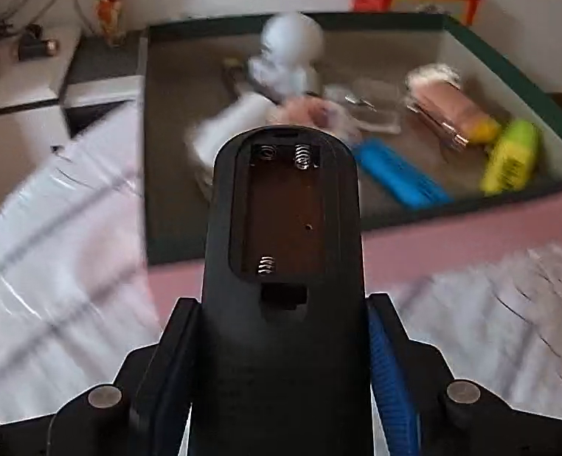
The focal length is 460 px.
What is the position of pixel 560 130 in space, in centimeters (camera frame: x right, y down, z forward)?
(19.6, -6.5, 27.1)

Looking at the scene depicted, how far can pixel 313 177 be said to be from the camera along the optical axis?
5.43 inches

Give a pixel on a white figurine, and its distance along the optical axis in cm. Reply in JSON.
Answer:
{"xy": [293, 50], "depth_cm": 31.1}

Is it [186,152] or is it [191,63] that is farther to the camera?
[191,63]

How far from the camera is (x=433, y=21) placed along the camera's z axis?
379 millimetres

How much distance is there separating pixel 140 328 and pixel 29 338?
0.195 feet

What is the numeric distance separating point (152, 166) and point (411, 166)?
159 millimetres

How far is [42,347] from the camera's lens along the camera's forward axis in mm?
199

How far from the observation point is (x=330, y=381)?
0.10 m

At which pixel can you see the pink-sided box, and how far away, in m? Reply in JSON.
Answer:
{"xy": [474, 234], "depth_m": 0.224}

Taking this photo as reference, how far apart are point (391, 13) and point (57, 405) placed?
387mm

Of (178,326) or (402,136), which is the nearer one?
(178,326)

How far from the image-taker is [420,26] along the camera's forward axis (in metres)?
0.38

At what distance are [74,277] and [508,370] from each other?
233 millimetres

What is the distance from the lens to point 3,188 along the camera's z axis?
101.0 centimetres

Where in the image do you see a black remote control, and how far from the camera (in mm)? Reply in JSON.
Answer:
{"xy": [282, 370], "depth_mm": 103}

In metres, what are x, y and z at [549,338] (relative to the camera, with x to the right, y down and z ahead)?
(0.147, 0.063, 0.214)

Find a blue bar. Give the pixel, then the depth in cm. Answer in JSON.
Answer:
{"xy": [400, 175], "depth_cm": 27.5}

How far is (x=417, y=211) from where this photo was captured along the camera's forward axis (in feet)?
0.67

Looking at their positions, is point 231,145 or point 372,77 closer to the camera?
point 231,145

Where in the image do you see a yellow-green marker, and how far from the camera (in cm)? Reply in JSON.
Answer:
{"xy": [511, 157], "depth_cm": 27.2}

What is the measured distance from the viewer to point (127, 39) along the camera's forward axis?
3.633 ft
